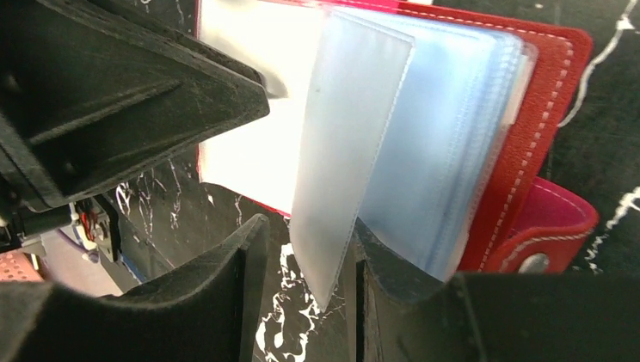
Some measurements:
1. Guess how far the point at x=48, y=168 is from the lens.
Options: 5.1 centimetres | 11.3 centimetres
11.3 centimetres
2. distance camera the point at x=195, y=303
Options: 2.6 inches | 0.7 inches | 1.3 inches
2.6 inches
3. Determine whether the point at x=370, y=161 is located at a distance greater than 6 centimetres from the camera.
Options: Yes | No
Yes
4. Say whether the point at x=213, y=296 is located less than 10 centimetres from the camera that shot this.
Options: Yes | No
Yes
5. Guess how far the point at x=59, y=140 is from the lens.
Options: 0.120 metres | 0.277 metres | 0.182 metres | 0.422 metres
0.120 metres
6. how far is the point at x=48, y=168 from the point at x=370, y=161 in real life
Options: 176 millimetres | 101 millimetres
101 millimetres
